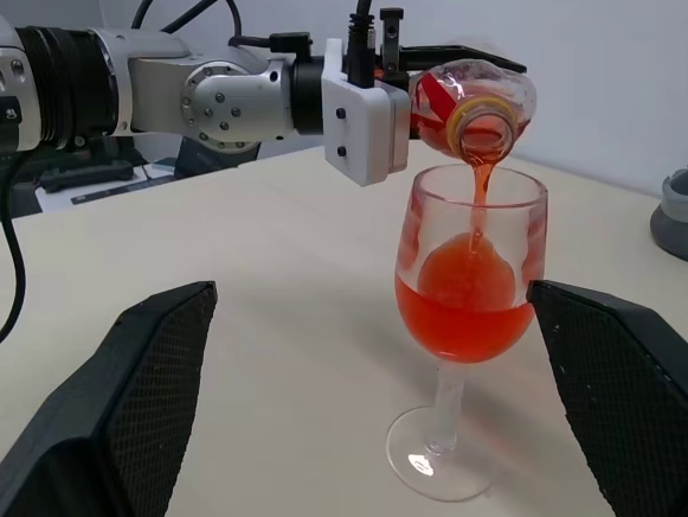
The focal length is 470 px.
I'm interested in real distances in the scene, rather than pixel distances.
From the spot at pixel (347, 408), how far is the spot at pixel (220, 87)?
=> Approx. 22.1 centimeters
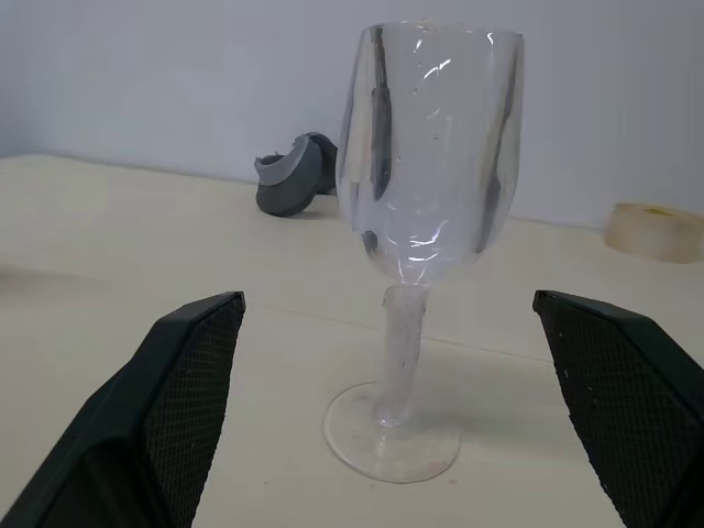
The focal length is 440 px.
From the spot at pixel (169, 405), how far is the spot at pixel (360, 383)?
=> Approx. 21.4 centimeters
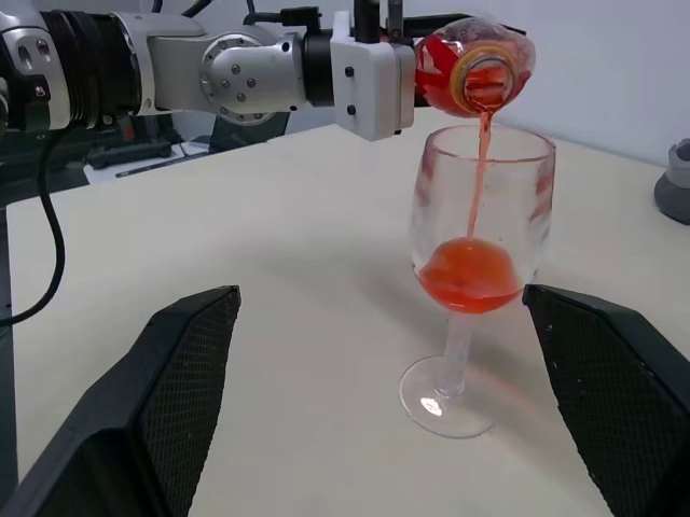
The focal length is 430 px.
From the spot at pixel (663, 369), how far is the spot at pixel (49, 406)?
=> Approx. 34.9 centimeters
